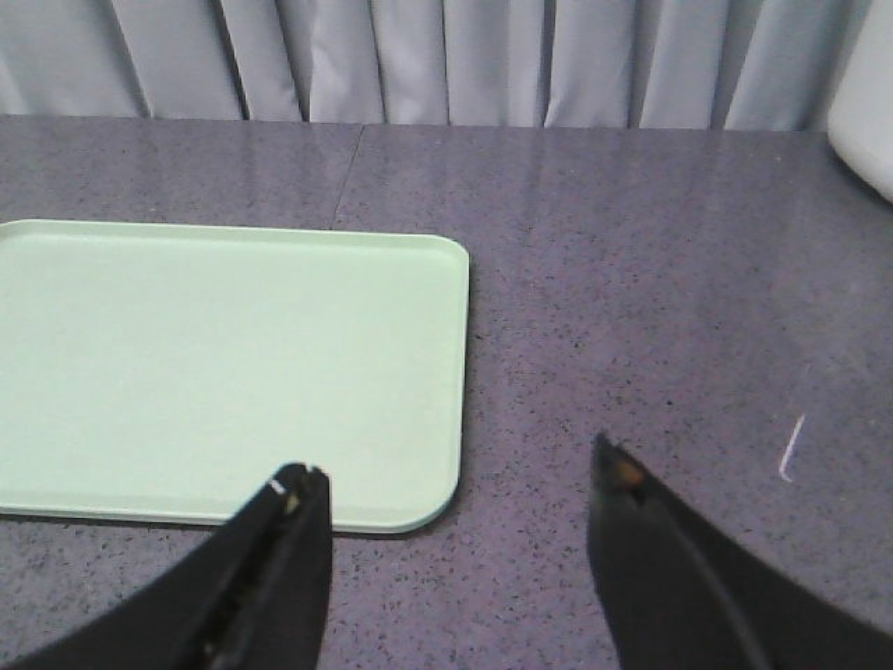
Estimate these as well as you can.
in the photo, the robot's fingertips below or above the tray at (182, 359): below
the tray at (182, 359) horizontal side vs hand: left
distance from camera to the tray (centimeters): 43.3
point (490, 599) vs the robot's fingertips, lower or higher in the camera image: lower
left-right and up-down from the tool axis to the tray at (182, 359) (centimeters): left 16.8, down 10.5
